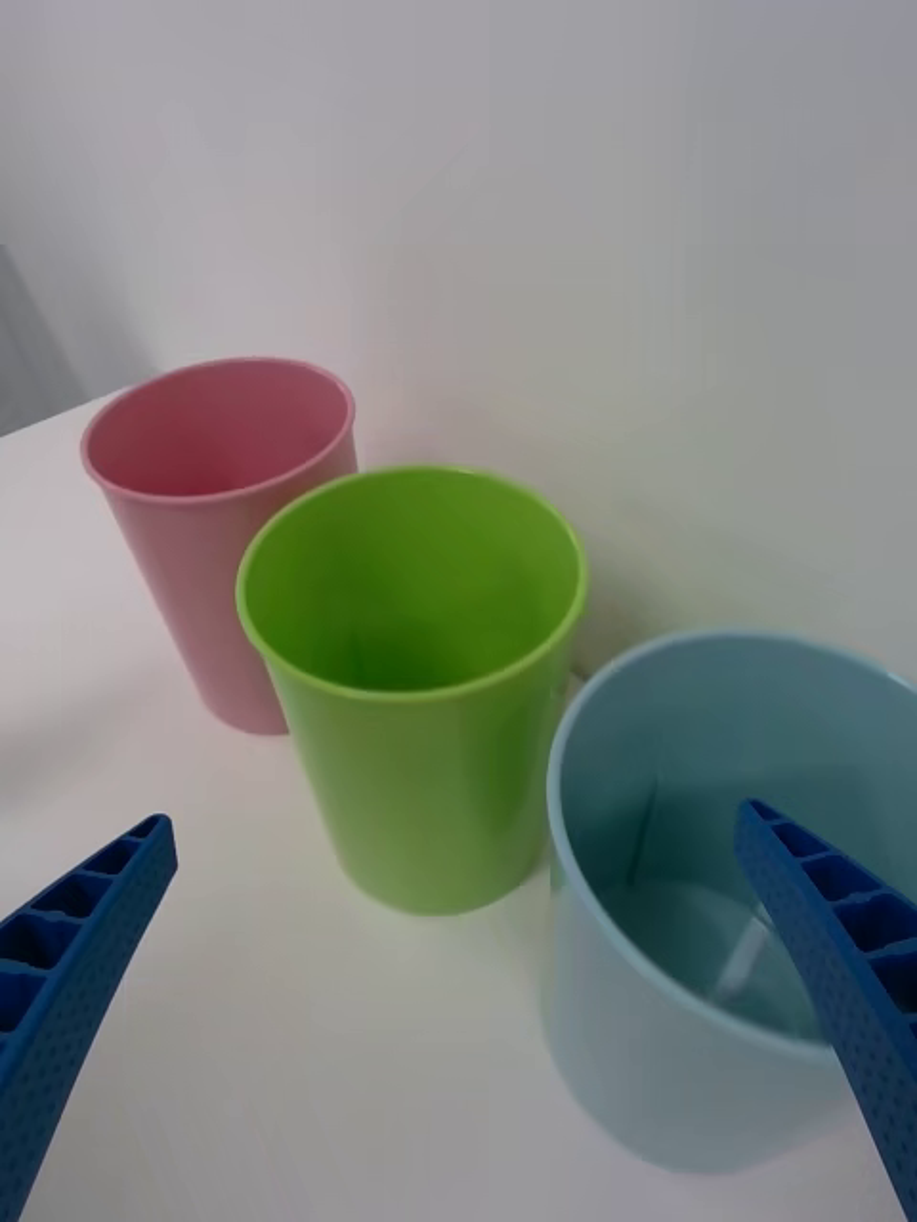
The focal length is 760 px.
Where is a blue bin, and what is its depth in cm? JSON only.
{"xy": [661, 1012], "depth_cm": 23.1}
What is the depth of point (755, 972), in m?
0.425
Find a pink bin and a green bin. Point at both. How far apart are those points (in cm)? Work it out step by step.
Pink bin: pixel (214, 508), depth ≈ 40.0 cm
Green bin: pixel (411, 707), depth ≈ 30.4 cm
Offset in the image plane ≈ 14.5 cm
Depth offset = 40.0 - 30.4 = 9.6 cm
Straight-line distance = sqrt(offset in the image plane^2 + depth offset^2) = sqrt(14.5^2 + 9.6^2) = 17.4 cm
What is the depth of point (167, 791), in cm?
53.3
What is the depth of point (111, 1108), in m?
0.393
